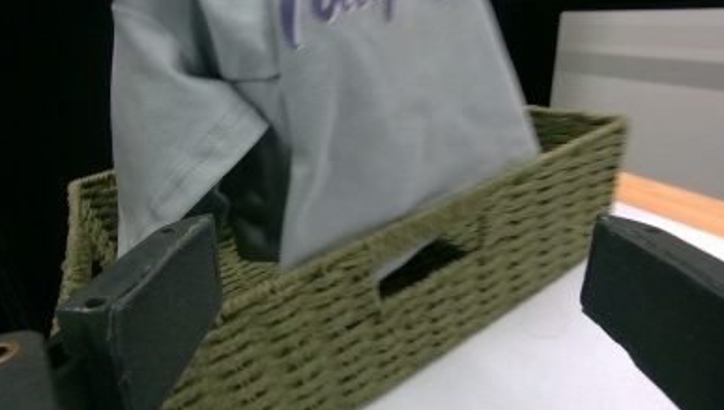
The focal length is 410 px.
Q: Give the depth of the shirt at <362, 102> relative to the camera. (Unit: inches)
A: Looks like 7.6 inches.
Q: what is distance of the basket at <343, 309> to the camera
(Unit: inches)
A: Roughly 8.5 inches from the viewpoint.
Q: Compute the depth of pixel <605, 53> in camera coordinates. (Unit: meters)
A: Somewhere near 1.393 meters.
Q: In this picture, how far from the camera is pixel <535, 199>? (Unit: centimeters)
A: The depth is 26.7 centimeters.
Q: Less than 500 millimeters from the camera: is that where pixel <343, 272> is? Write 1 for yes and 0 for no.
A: 1
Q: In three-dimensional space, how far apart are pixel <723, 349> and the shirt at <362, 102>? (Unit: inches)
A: They're about 6.3 inches apart.
